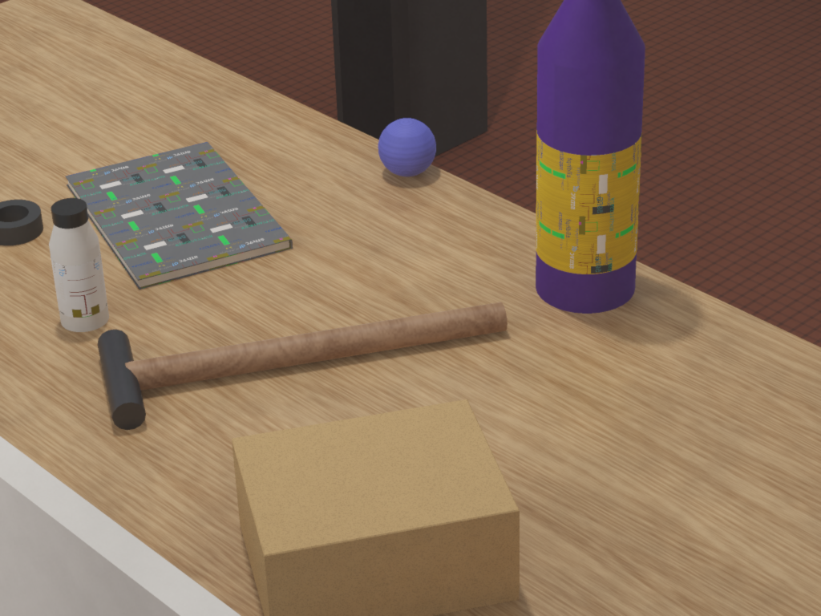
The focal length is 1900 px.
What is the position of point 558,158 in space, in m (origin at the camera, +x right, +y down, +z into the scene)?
(0.123, -0.124, 1.578)

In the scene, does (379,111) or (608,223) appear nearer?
(608,223)

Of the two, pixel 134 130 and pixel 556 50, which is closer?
pixel 556 50

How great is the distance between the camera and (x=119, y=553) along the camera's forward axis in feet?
3.059

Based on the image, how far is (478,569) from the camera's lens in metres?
1.316

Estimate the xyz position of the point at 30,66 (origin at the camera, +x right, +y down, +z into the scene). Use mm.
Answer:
(-419, -266, 2100)

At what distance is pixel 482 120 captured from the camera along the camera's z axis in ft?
11.734

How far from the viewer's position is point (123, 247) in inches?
68.70

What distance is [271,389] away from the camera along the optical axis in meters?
1.566

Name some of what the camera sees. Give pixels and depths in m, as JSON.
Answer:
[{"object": "ball", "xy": [406, 147], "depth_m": 1.827}, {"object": "book", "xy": [177, 214], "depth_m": 1.793}]

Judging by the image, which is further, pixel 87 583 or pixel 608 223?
pixel 608 223

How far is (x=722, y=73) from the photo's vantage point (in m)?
3.786

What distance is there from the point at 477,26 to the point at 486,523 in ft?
7.442

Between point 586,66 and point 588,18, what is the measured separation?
1.48 inches

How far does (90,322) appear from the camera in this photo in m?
1.643

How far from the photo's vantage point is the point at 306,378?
157.8 centimetres

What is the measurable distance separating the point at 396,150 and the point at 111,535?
0.933 meters

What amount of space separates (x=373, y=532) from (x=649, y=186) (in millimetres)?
2208
